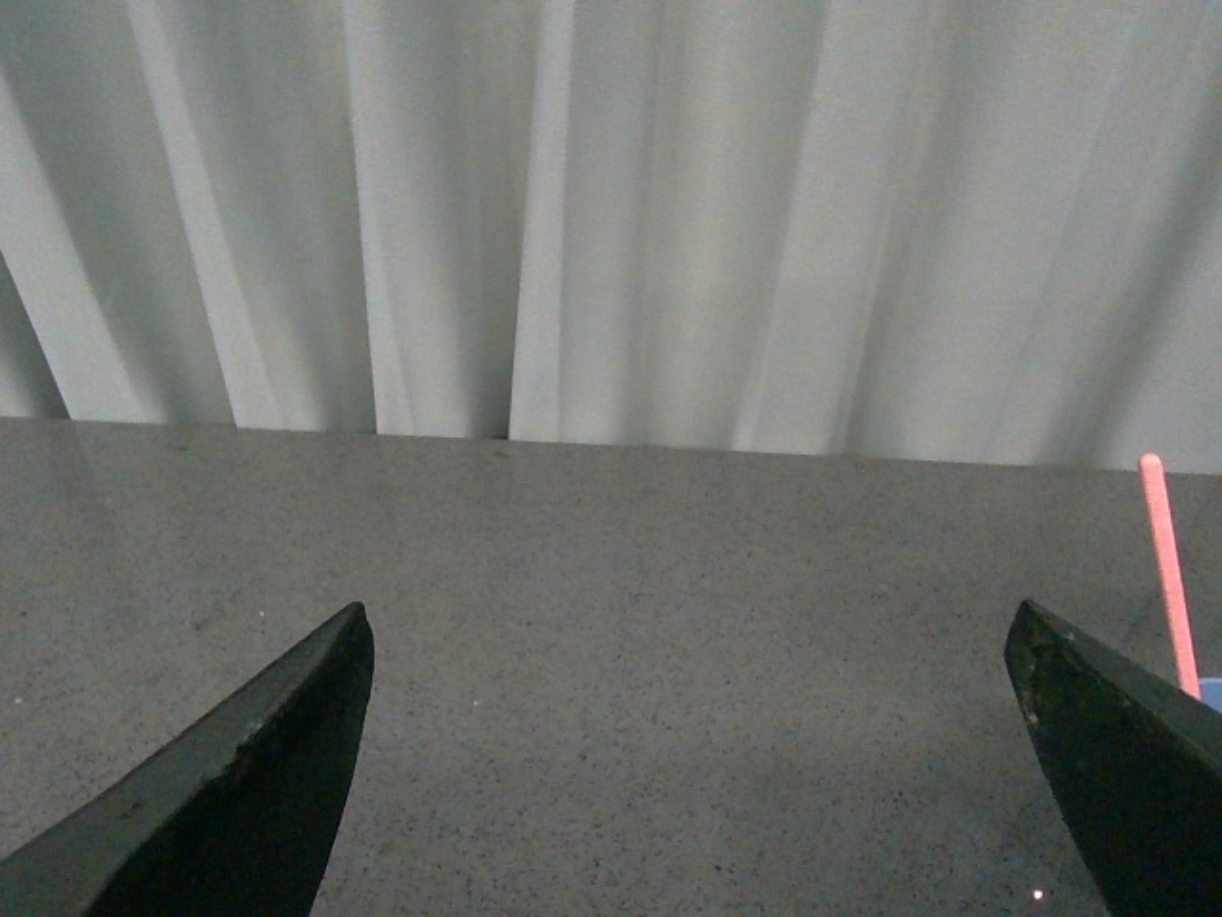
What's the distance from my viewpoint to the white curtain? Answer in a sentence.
It's roughly 57.6cm from the lens.
